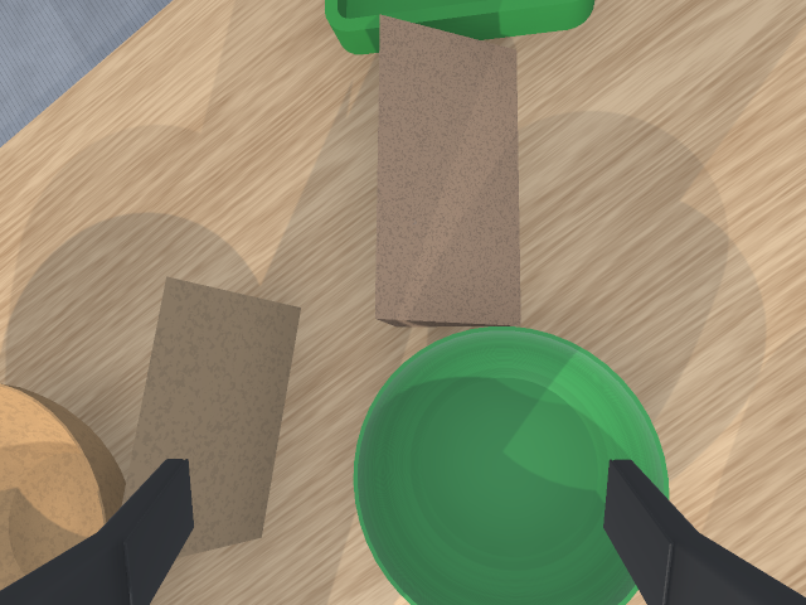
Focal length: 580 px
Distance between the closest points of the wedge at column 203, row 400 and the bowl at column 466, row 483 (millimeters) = 61
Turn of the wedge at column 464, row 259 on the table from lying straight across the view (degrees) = 89
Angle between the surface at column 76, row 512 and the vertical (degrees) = 90
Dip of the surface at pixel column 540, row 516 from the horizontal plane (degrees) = 0
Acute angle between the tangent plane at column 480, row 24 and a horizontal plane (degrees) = 90
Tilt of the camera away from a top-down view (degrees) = 14
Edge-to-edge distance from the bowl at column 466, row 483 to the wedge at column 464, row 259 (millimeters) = 13
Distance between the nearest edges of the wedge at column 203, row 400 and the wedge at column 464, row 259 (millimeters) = 48
